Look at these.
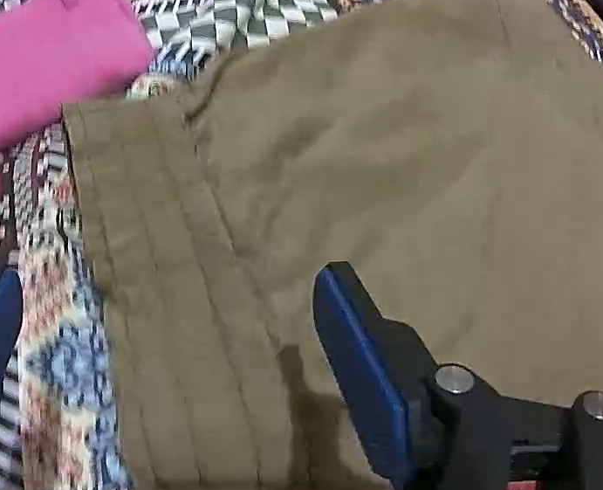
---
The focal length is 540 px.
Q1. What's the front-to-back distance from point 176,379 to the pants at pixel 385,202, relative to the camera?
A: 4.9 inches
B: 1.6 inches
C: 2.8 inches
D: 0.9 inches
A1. C

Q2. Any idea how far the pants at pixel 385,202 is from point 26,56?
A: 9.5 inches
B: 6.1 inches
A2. A

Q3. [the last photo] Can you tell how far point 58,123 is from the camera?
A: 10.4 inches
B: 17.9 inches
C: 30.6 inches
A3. A

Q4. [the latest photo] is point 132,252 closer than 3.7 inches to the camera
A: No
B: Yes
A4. A

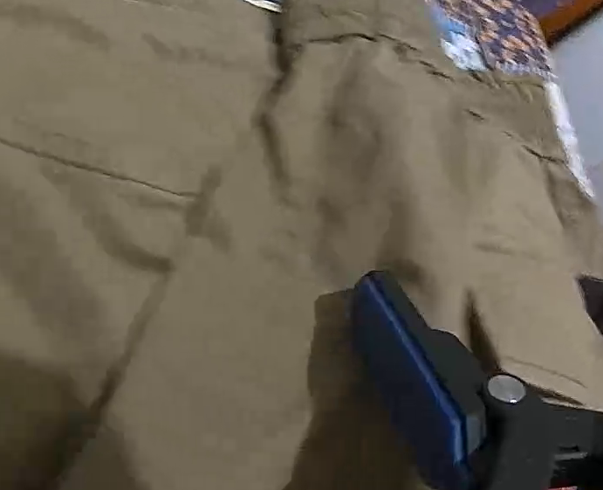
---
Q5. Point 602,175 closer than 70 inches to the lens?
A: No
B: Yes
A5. B

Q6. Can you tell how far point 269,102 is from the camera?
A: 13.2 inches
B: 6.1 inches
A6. B

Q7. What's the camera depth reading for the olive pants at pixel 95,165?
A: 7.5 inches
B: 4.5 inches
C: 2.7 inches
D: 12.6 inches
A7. B

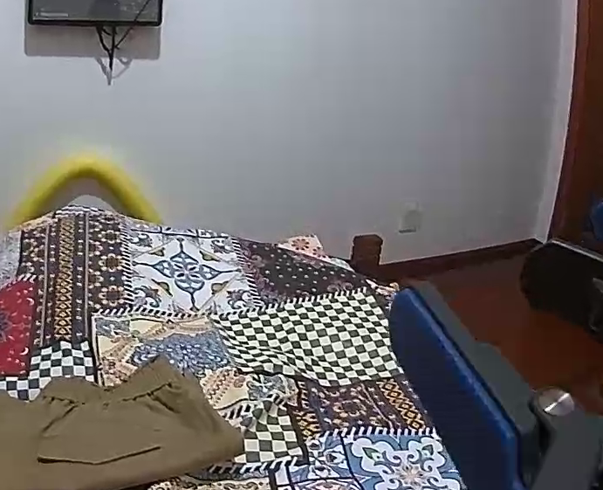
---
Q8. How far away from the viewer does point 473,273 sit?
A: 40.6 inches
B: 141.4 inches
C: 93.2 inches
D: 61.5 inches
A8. C

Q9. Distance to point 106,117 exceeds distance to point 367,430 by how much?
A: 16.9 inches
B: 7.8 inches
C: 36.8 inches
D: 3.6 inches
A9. C

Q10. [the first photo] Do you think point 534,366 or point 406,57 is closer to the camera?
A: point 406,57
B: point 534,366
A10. B

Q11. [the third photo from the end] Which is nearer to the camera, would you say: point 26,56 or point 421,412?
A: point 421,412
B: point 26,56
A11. A

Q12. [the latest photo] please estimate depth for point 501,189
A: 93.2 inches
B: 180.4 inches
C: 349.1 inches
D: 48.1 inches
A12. A

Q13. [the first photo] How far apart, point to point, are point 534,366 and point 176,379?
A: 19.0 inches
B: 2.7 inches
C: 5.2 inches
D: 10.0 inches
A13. C

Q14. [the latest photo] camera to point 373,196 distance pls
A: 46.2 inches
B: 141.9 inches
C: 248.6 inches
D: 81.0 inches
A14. D

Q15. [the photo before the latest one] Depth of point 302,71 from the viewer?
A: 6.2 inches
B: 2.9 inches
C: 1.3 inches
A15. A

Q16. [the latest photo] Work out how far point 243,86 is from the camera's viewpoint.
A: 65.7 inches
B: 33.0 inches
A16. A

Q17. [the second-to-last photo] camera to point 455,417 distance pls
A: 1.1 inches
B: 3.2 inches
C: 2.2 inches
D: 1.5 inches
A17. B

